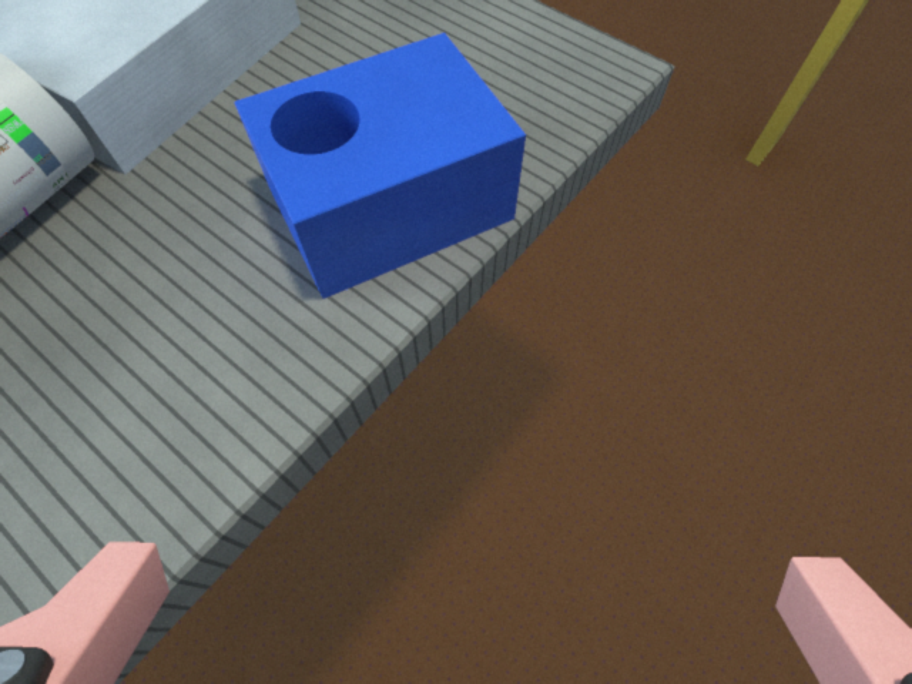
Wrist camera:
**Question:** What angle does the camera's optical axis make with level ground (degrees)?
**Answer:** 63

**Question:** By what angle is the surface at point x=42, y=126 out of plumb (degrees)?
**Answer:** 19

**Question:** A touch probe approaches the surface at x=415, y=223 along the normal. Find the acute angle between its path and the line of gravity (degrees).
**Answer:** 90

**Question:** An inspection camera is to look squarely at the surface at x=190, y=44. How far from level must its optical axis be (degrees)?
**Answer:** 0

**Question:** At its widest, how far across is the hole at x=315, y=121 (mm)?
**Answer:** 33

